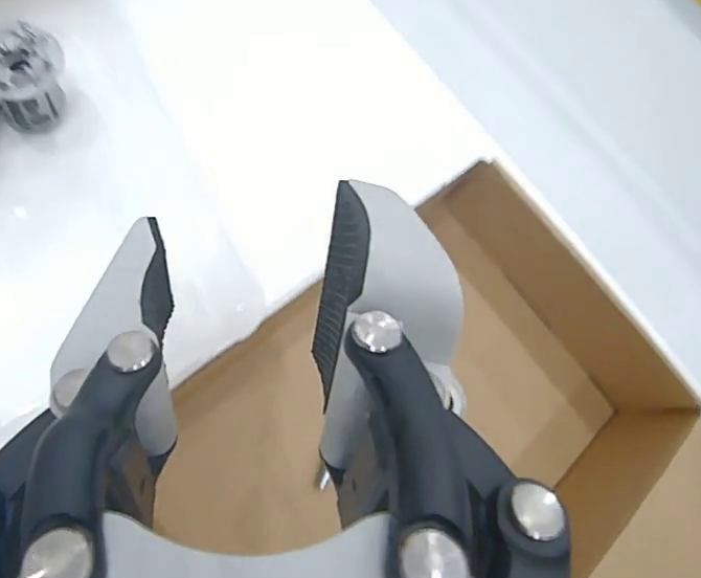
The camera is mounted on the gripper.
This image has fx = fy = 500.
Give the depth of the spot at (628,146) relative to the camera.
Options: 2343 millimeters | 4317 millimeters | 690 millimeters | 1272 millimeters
1272 millimeters
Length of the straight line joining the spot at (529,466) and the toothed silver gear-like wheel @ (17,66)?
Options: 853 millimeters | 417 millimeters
417 millimeters
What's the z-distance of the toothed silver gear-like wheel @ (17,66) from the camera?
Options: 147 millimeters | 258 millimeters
258 millimeters
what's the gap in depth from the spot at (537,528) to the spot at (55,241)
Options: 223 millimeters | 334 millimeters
223 millimeters
